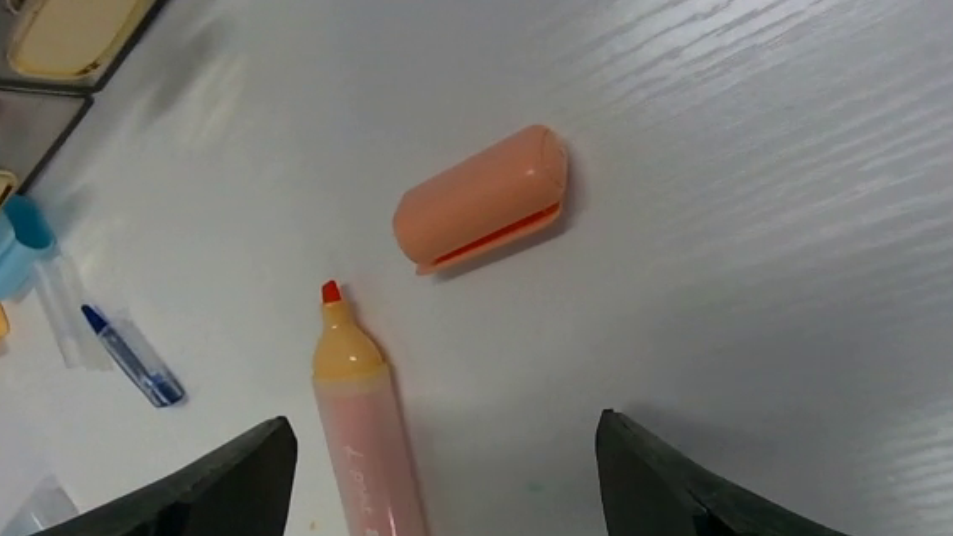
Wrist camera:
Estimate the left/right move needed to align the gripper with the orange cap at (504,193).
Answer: 1.3 cm right
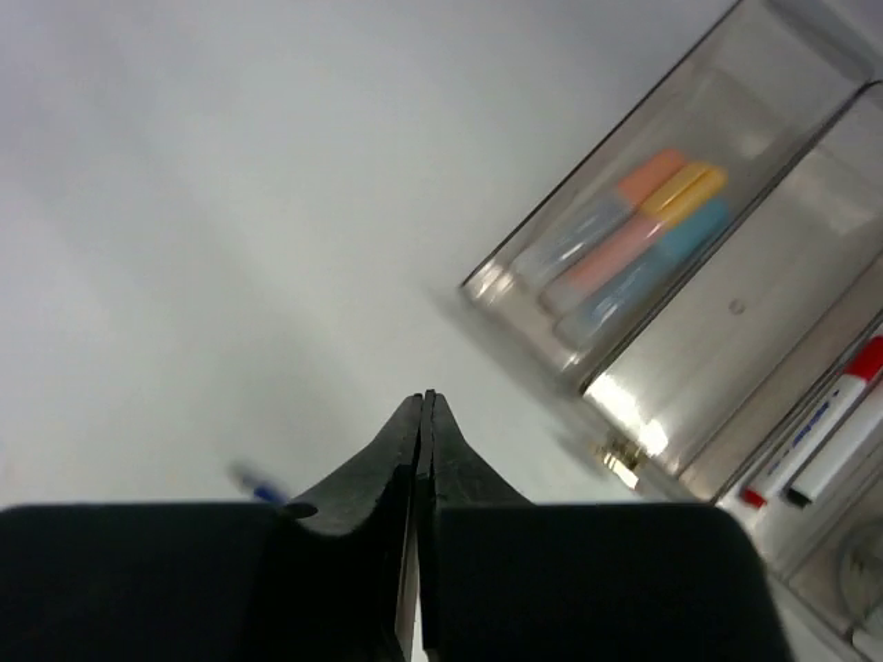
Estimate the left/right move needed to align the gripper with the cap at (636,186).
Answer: 11.7 cm right
